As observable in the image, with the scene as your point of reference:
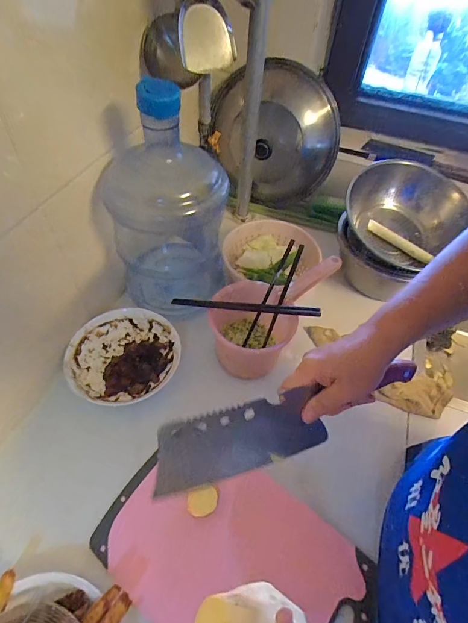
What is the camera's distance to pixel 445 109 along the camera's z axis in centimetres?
84.1

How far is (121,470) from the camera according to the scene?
0.532 meters

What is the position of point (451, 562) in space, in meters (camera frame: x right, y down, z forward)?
(0.146, 0.169, 0.235)

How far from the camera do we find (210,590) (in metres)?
0.459

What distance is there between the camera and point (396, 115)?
87.9 cm

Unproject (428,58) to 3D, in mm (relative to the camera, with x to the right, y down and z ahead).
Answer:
(552, -718, 993)

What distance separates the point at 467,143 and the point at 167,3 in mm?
741

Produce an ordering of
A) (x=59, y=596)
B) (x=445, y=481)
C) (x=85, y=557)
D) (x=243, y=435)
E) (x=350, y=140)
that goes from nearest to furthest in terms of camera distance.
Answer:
(x=445, y=481) → (x=243, y=435) → (x=59, y=596) → (x=85, y=557) → (x=350, y=140)

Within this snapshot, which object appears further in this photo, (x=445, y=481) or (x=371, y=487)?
(x=371, y=487)

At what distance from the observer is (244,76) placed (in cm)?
66.2

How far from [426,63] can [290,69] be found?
59.2cm

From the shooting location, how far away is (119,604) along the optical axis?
15.63 inches

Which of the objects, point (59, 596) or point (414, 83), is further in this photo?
point (414, 83)

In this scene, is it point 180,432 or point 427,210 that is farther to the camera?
point 427,210

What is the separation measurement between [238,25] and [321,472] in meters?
0.726

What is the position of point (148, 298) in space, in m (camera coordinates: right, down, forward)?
(-0.166, -0.025, 0.676)

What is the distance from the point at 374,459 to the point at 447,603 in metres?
0.359

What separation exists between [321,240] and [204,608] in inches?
30.25

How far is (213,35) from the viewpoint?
19.78 inches

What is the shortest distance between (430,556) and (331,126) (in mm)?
859

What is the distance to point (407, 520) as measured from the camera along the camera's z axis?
32.5 centimetres

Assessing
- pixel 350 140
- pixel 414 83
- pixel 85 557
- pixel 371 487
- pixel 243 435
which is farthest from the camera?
pixel 414 83

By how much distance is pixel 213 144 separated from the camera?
2.229 ft
